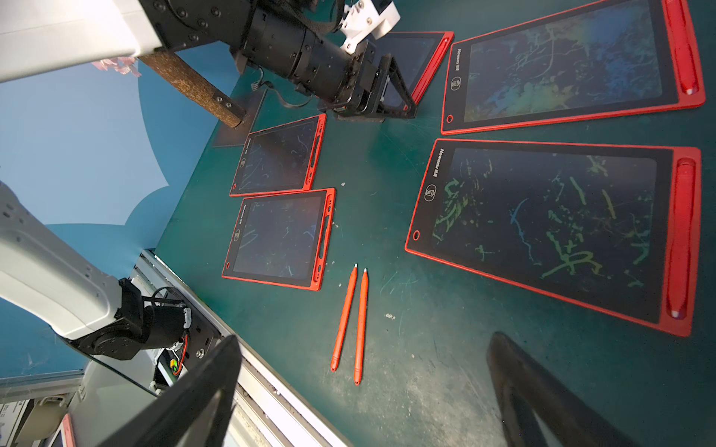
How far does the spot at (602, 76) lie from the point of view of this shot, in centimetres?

26.2 centimetres

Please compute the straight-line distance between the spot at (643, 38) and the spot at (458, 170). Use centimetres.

21.2 centimetres

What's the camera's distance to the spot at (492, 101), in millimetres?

313 millimetres

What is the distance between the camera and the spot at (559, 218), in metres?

0.240 metres

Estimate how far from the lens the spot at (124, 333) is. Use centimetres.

35.5 centimetres

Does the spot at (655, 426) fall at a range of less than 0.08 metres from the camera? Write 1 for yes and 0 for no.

0

